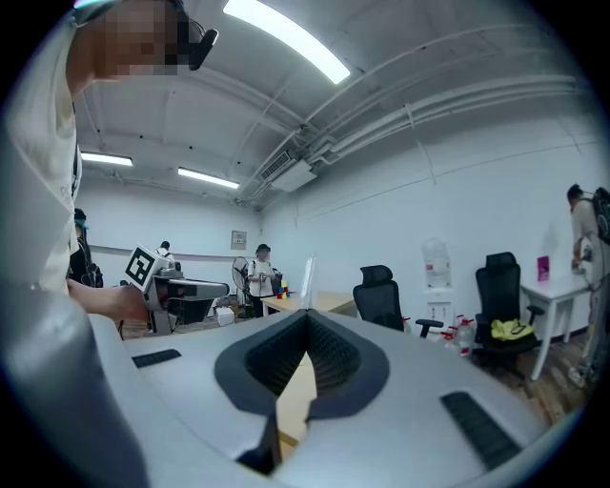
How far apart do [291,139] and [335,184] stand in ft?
3.83

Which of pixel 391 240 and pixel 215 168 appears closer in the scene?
pixel 391 240

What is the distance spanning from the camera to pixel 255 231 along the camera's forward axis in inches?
178.49

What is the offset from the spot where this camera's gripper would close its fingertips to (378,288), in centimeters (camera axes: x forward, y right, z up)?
(103.8, 64.3, -35.5)

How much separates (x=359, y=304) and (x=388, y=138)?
2374mm

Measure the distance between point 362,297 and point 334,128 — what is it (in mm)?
2297

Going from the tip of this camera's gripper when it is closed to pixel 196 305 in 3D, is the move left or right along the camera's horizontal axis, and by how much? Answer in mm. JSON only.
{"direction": "left", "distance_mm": 187}

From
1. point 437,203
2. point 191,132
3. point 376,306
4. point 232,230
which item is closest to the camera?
point 376,306

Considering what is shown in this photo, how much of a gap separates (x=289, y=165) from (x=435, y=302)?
2822mm

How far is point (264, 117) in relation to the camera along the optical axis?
5.707 feet

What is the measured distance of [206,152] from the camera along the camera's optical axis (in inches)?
91.95

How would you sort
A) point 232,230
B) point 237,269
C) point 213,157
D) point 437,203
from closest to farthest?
point 437,203, point 213,157, point 237,269, point 232,230

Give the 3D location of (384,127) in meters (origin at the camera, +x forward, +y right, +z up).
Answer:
(1.389, 0.986, 1.424)

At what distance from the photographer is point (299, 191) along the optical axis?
10.746 ft

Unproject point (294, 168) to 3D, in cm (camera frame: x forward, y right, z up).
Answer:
(234.4, -19.8, 126.8)

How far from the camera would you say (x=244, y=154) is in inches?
104.02

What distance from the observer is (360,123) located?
191.8 centimetres

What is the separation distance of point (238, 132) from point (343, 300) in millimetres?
3155

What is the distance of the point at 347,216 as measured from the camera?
88.02 inches

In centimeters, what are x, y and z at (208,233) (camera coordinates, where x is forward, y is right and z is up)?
(355.7, -268.5, 20.3)

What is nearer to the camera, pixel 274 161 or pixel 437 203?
pixel 437 203

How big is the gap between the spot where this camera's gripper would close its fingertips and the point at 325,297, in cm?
185.5

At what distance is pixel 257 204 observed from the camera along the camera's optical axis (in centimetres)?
446.5

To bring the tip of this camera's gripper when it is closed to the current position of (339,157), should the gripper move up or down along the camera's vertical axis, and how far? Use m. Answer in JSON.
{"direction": "up", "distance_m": 1.316}

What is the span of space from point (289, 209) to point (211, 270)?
2709mm

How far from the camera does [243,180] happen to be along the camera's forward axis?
3.29 m

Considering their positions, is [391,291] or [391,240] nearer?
[391,291]
